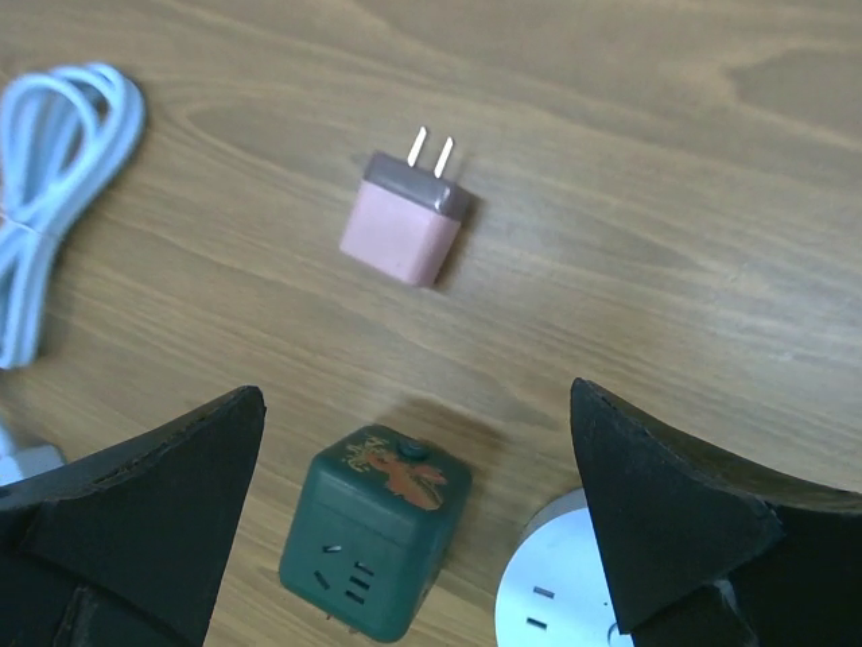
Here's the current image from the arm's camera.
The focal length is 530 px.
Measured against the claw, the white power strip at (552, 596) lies right.
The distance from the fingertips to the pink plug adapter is 9cm.
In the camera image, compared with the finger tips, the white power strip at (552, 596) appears lower.
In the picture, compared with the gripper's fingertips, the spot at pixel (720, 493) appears lower.
